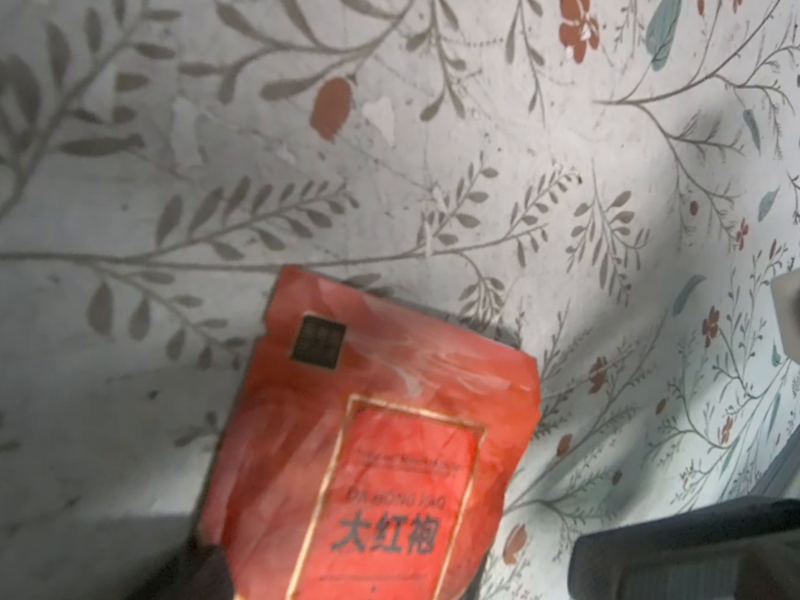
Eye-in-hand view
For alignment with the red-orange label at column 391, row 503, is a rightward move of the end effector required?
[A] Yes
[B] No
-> [B]
